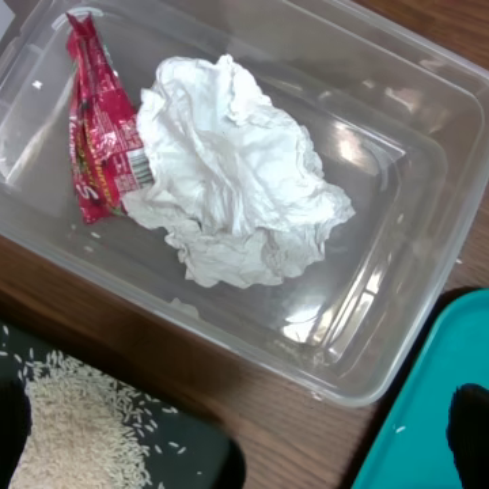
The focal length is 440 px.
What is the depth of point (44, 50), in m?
0.33
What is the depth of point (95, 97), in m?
0.30
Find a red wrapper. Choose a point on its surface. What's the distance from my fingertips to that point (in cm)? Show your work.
Where the fingertips would meet: pixel (235, 401), depth ≈ 9.5 cm
Red wrapper: pixel (110, 163), depth ≈ 29.9 cm
Ahead = object depth − fingertip depth = 29.9 − 9.5 = 20.4 cm
Right of the fingertips ≈ -8.6 cm
Down from the fingertips ≈ -8.9 cm
Total distance = √(ahead² + right² + down²) = √(20.4² + (-8.6)² + (-8.9)²) = 23.9 cm
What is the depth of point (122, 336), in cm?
31.4
